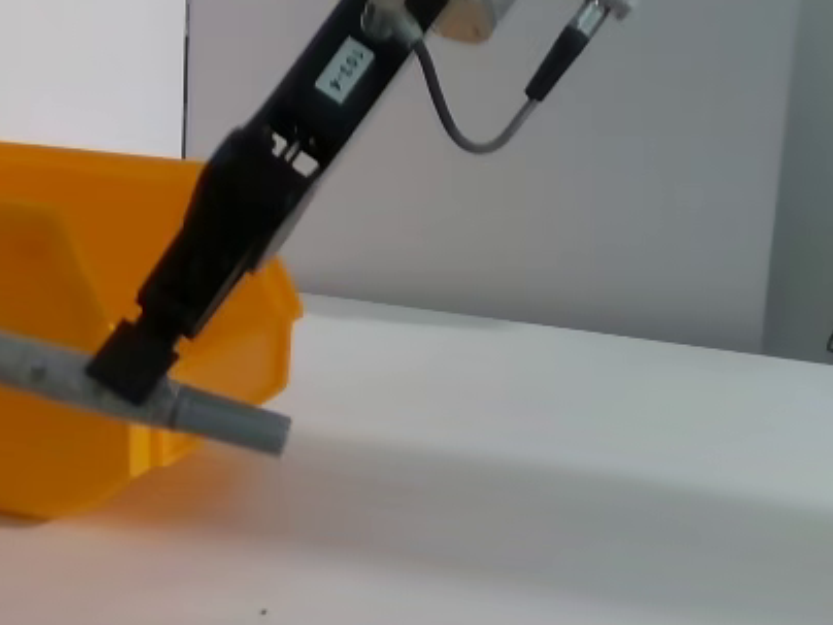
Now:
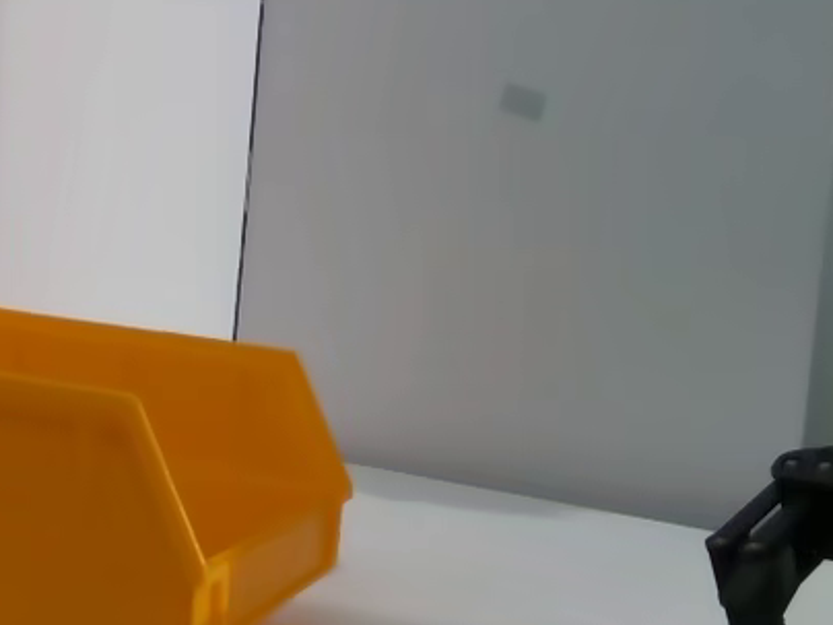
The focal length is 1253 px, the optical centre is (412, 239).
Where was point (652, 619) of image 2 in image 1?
[616, 429]
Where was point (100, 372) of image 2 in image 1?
[28, 195]
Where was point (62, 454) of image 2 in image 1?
out of view
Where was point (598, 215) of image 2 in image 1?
[558, 25]
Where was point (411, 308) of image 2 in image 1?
[365, 131]
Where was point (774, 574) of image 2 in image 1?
moved
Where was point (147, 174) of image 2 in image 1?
out of view
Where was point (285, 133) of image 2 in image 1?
out of view
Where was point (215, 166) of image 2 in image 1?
out of view
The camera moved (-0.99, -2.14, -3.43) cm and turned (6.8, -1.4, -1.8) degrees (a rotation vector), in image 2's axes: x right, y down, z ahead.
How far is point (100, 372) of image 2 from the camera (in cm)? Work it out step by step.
Match in image 1: (28, 195)
Lens distortion: small
Without the rotation = (28, 195) rotated by (-6.8, 1.4, 1.8) degrees = (60, 332)
Disparity in x = 60 - 100 = -40 px
Pixels from centre = 60 - 412 = -352 px
Depth = (focal length × move right - pixels from centre × move ahead) / disparity = (1253 × (-0.99) - (-352) × (-3.43)) / (-40) = (-1240.47 - 1207.36) / (-40) = -2447.83 / (-40) = 61.2 cm
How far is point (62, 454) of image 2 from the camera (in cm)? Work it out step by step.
Match in image 1: out of view, so can't triangulate
Depth ≈ 47.0 cm
